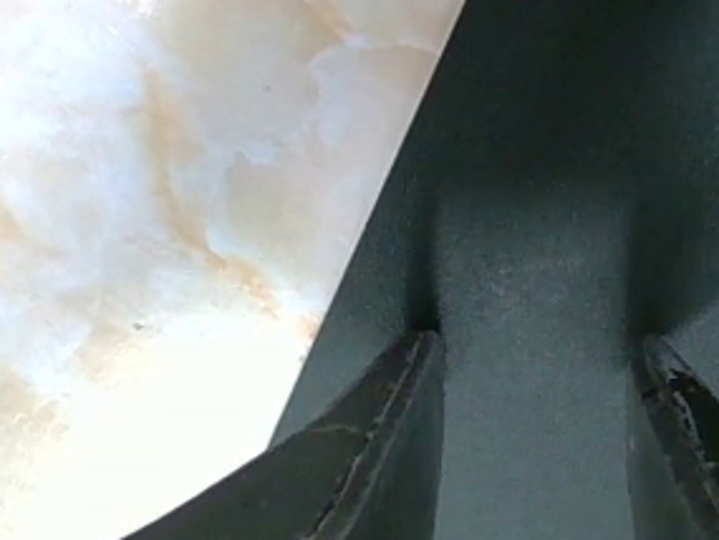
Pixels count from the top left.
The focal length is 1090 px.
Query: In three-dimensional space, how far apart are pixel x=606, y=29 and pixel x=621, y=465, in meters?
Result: Approximately 0.071 meters
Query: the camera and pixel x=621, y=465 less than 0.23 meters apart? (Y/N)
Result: Y
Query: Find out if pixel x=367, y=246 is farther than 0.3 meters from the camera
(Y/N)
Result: N
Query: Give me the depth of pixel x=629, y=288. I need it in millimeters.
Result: Approximately 142 millimeters
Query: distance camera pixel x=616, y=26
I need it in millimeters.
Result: Approximately 121 millimeters
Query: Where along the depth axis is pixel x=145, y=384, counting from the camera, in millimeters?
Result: Approximately 163 millimeters
